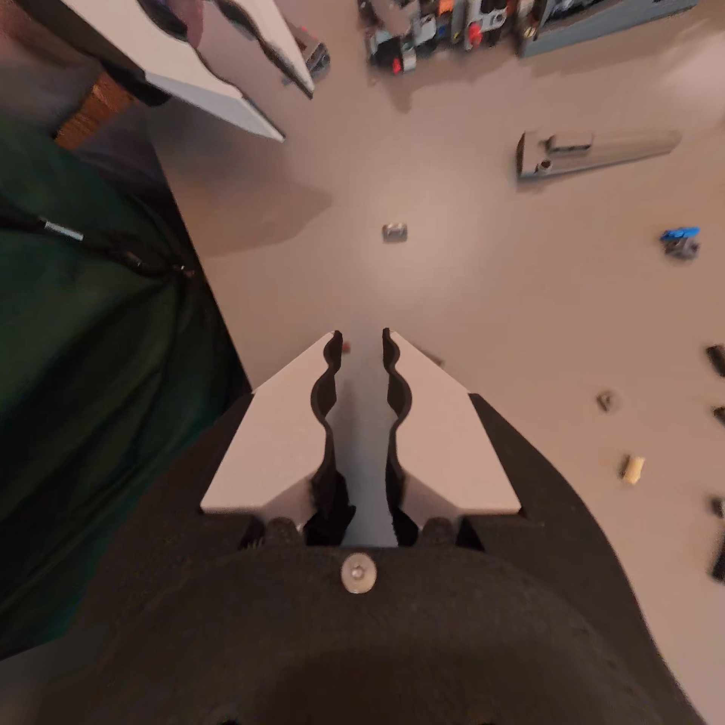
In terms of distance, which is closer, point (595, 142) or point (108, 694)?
point (108, 694)

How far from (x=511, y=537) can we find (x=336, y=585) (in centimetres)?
3.4

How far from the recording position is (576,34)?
190 mm

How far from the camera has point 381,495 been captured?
162 millimetres

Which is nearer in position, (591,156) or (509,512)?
(509,512)

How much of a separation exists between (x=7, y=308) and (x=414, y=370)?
0.182 meters

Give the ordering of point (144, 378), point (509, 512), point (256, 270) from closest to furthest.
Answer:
point (509, 512) < point (144, 378) < point (256, 270)

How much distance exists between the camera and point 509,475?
0.228ft

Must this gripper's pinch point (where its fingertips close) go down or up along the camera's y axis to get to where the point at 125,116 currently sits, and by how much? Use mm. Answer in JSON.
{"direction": "up", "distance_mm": 249}

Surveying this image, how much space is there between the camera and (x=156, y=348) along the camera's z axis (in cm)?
18.6

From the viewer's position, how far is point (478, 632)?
4.3cm

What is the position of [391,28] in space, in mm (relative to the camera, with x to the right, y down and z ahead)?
(18, -203, 185)

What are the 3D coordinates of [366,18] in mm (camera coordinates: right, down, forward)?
(3, -260, 230)

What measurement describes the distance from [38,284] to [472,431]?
207mm

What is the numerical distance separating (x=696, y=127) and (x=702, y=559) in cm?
22.6

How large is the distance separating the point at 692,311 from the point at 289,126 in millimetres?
274

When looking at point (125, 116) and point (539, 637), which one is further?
point (125, 116)

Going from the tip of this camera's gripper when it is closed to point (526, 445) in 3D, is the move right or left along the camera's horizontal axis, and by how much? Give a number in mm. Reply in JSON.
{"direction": "right", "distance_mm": 41}

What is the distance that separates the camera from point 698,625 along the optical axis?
0.129 m

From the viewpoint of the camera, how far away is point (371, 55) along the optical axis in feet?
0.709

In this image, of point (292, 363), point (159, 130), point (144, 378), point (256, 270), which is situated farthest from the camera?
point (159, 130)

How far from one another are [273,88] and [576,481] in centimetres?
32.9

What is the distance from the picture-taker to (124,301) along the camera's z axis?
17.8 cm

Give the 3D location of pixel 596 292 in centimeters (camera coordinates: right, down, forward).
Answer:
(12.6, -3.8, 16.4)

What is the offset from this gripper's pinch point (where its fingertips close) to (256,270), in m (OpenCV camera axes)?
(-0.071, -0.047, 0.052)

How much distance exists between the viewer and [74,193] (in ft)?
0.631

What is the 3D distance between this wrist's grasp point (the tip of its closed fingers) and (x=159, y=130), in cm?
25.5
